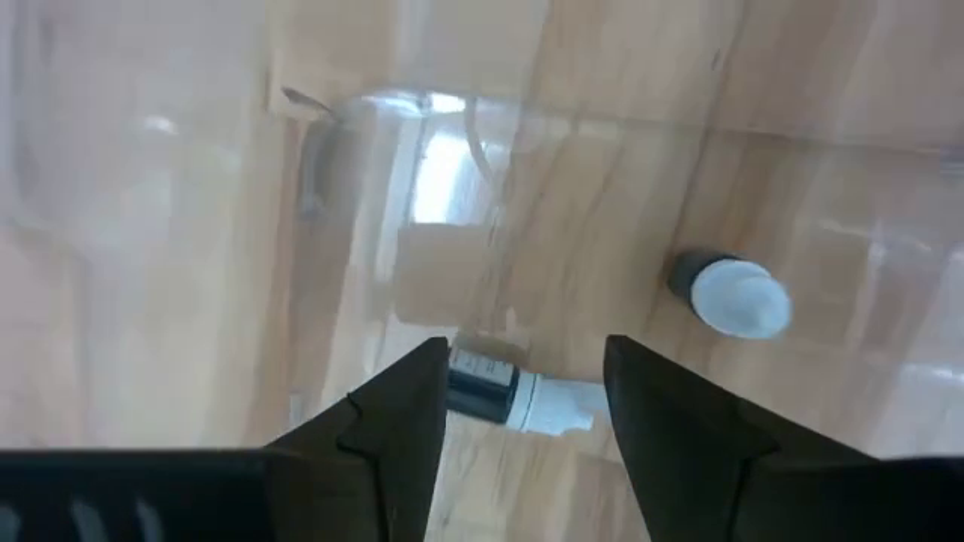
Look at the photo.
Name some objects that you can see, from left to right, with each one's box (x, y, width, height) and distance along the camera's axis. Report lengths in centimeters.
1. clear plastic container: [0, 0, 964, 455]; 16.8 cm
2. black white bottle cap: [506, 372, 103, 65]; 15.5 cm
3. black white bottle cap: [690, 259, 102, 80]; 11.2 cm

